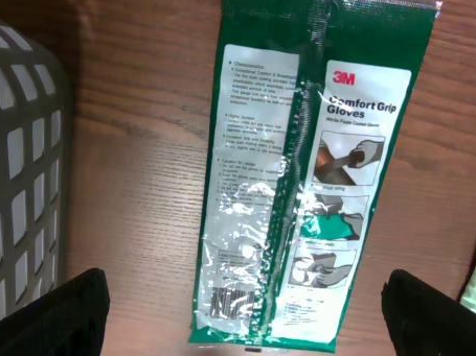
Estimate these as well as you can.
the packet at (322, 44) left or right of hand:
right
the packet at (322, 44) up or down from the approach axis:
up
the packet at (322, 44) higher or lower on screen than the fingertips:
higher
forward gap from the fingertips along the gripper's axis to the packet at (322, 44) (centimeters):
16.8
